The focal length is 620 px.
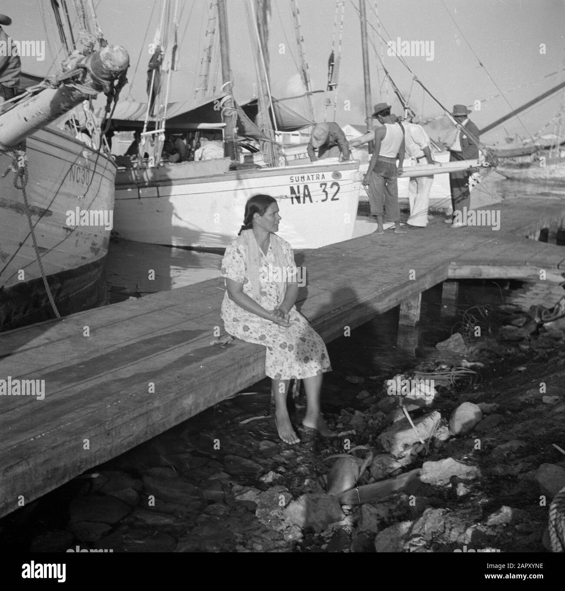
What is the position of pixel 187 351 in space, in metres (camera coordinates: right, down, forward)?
(-0.67, 0.39, 4.40)

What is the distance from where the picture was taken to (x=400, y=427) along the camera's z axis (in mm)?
4574

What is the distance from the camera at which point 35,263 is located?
7.37m

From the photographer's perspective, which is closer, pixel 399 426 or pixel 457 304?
pixel 399 426

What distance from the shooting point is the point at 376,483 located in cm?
376

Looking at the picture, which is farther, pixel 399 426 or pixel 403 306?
pixel 403 306

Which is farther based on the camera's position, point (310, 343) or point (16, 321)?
point (16, 321)

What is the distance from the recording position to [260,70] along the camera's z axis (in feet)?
52.3

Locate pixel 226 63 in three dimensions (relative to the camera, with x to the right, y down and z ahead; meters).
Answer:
(-1.36, -5.64, 15.14)

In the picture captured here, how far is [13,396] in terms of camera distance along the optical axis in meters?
3.47

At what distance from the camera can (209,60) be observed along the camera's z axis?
2217 centimetres

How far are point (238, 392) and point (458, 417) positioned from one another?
63.1 inches

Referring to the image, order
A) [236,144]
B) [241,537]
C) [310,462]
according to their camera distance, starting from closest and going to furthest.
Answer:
[241,537]
[310,462]
[236,144]

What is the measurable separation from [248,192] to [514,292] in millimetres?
6273

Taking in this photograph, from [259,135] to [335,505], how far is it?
12757mm

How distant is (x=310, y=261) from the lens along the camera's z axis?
7.82 metres

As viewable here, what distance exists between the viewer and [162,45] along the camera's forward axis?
15750 mm

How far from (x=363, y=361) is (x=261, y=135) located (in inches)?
370

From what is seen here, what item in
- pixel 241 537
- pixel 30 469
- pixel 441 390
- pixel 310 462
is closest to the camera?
pixel 30 469

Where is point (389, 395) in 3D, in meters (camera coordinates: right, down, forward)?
(0.97, 0.91, 5.67)

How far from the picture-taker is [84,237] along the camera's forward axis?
933cm

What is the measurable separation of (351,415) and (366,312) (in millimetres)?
1261

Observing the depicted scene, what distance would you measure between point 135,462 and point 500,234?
25.3 ft
